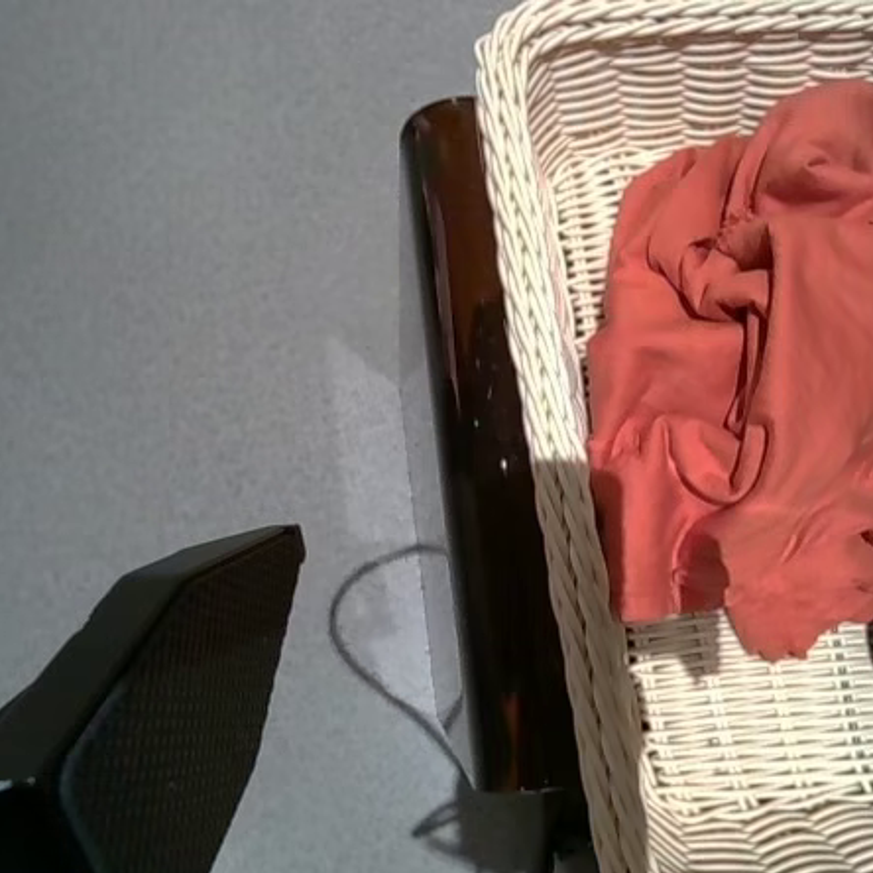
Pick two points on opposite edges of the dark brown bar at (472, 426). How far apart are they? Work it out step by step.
Real size ≈ 26.8 cm
Endpoints: (423, 108), (530, 790)
Apparent size = √((530 − 423)² + (790 − 108)²) = 690 px
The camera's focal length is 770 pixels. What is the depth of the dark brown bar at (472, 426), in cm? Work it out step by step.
Depth = focal length × real size ÷ apparent size = 770 × 26.8 ÷ 690 = 29.9 cm
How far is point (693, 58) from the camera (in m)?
0.282
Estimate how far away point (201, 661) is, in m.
0.082
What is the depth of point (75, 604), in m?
0.623
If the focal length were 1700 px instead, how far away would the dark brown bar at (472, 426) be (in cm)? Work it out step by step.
Depth = focal length × real size ÷ apparent size = 1700 × 26.8 ÷ 690 = 66.0 cm
